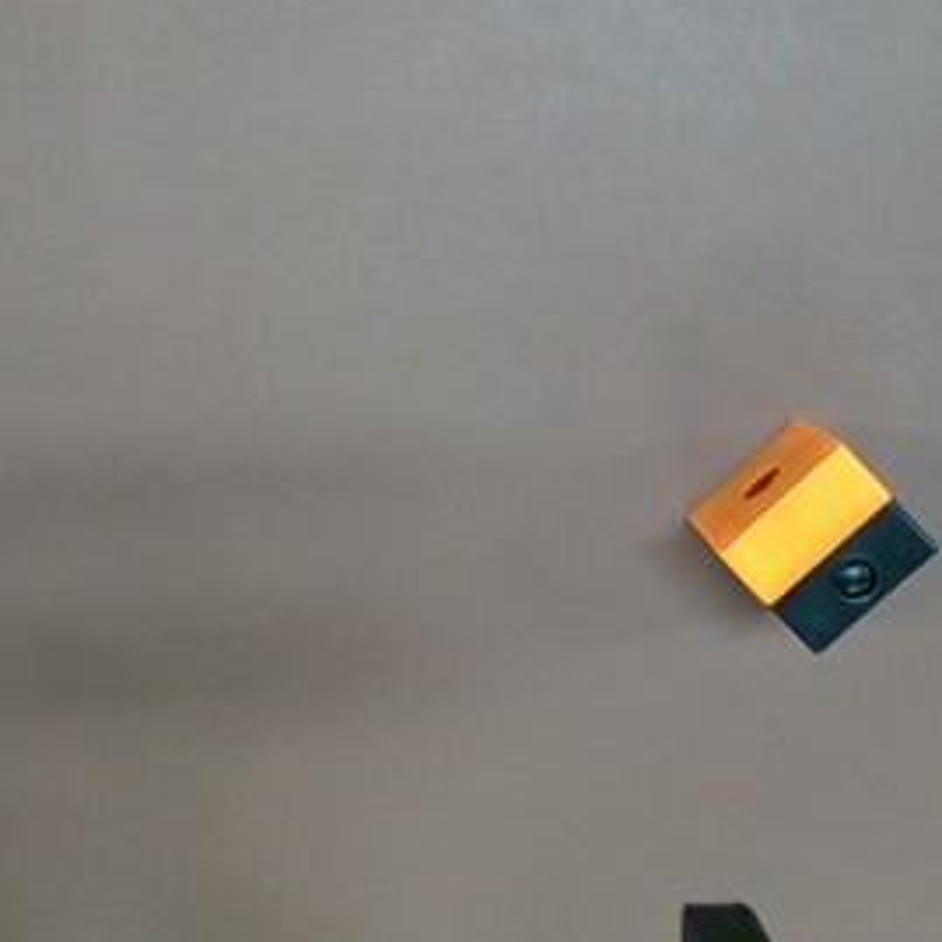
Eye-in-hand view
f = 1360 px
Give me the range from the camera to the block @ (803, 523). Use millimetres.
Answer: Somewhere near 580 mm.
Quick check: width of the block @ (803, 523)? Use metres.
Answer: 0.085 m or so.
